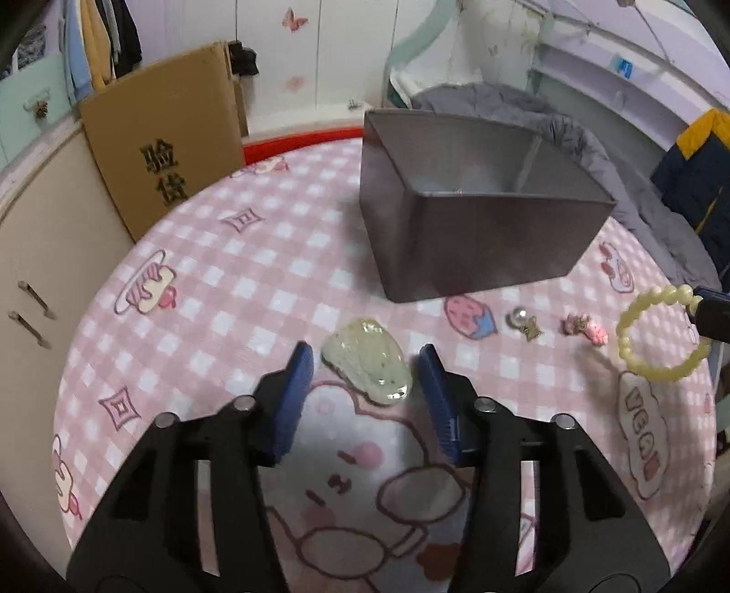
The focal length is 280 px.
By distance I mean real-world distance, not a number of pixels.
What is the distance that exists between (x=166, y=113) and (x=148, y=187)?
239 mm

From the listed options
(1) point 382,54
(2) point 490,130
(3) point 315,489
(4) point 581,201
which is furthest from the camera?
(1) point 382,54

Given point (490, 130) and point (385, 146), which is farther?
point (490, 130)

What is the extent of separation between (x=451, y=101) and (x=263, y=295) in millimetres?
1299

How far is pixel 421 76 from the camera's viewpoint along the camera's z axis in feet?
4.011

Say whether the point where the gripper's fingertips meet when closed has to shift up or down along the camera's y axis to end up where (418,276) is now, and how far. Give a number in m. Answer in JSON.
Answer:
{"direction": "up", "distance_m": 0.037}

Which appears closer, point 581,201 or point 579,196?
point 581,201

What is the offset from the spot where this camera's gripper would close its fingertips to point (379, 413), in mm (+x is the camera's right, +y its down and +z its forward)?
(5, 20, -22)

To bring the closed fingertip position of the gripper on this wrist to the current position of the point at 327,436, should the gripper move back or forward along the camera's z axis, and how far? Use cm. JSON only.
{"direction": "back", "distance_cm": 2.9}

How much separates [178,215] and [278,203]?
83 mm

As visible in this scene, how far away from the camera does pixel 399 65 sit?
3.834 ft

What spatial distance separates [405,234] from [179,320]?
12.3 centimetres

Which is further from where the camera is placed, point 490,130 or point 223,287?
point 490,130

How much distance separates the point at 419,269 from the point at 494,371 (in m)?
0.063

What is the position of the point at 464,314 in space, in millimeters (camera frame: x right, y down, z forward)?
(51, 17, 142)

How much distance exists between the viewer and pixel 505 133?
168 millimetres

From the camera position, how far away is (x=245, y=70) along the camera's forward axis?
821 mm

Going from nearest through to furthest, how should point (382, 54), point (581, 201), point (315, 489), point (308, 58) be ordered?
1. point (315, 489)
2. point (581, 201)
3. point (308, 58)
4. point (382, 54)

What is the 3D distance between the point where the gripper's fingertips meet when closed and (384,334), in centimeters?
1.3

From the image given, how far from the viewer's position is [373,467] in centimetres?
9.4

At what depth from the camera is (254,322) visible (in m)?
0.131

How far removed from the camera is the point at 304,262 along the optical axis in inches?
6.17

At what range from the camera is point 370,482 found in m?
0.090

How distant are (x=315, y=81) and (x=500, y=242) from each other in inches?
57.66

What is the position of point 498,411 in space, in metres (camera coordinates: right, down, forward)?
(0.038, 0.038, 0.070)

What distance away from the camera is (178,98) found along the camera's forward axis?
47.3 centimetres

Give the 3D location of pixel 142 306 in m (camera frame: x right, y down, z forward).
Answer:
(-0.133, 0.015, 0.128)
